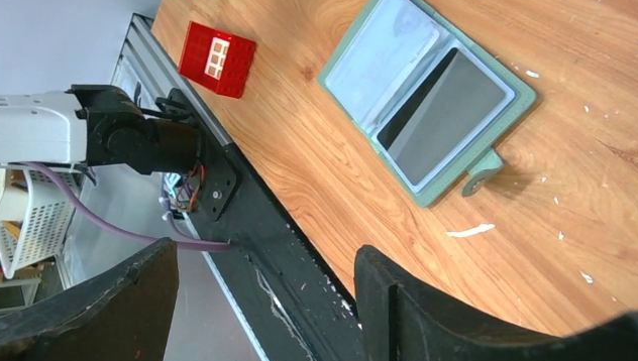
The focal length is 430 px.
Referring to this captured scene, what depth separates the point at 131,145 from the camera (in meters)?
0.438

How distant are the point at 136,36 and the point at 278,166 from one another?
41.1cm

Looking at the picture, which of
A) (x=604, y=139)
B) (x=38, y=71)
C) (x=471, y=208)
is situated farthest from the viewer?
(x=38, y=71)

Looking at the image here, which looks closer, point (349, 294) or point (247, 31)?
point (349, 294)

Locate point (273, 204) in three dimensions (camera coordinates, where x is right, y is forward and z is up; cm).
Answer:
(-4.7, 43.9, -2.4)

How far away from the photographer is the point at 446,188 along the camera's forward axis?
12.08 inches

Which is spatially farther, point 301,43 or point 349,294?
point 301,43

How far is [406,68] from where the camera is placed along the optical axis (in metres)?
0.330

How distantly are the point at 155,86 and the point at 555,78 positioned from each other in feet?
1.723

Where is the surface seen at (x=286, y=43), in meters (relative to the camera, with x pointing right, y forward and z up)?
(-0.034, 0.437, 0.137)

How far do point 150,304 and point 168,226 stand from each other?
19.47 inches

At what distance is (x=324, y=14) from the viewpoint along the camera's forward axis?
403 millimetres

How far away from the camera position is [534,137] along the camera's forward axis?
0.278 meters

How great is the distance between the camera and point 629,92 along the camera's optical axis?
0.248 meters

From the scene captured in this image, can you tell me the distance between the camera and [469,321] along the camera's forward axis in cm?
8.0

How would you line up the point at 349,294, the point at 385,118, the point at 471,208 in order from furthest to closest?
the point at 349,294, the point at 385,118, the point at 471,208

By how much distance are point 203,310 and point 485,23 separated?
1.369 ft

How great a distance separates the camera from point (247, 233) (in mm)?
461

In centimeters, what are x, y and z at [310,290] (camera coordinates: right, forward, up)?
(-0.9, 39.8, -10.2)

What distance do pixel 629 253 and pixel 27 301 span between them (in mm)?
4716

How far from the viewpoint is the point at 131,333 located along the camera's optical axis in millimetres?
99

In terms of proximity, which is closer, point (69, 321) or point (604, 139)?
point (69, 321)

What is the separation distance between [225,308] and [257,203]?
5.13 inches
